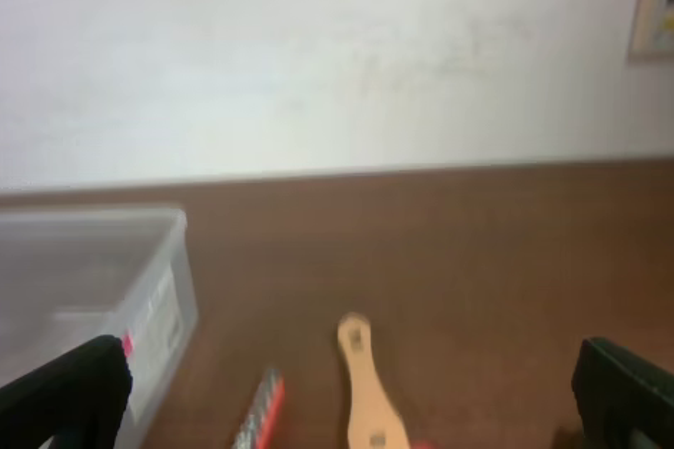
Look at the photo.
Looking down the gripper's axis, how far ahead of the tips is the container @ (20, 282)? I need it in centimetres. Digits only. 24.3
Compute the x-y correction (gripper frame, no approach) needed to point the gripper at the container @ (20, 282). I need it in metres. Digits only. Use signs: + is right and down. (-0.275, 0.158)
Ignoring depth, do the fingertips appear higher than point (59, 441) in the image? yes
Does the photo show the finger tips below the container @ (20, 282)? yes
